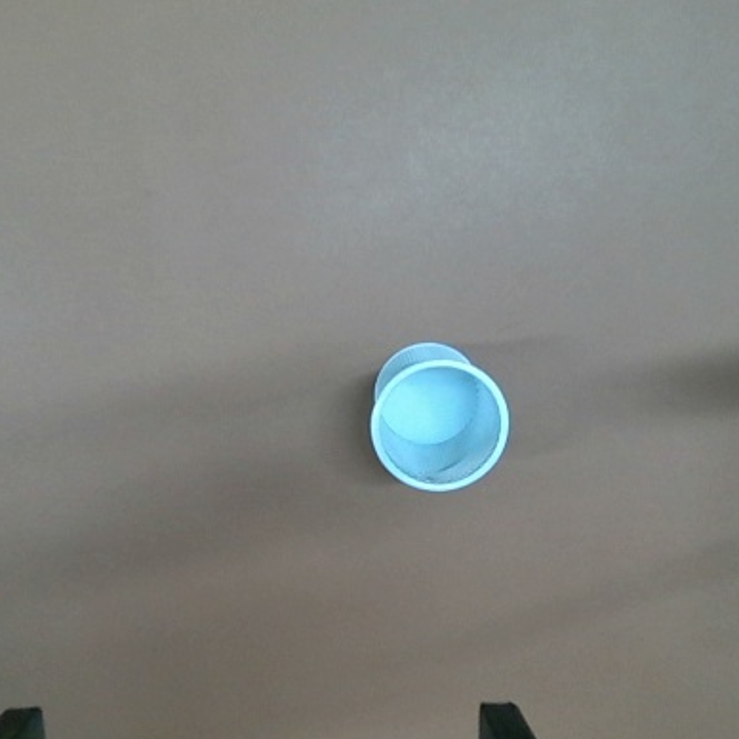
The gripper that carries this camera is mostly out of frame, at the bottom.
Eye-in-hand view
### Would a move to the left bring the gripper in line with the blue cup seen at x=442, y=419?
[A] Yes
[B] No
[B]

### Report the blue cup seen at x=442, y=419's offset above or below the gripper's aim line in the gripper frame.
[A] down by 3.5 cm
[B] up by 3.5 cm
[B]

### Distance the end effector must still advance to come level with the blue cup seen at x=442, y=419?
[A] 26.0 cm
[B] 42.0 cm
[B]

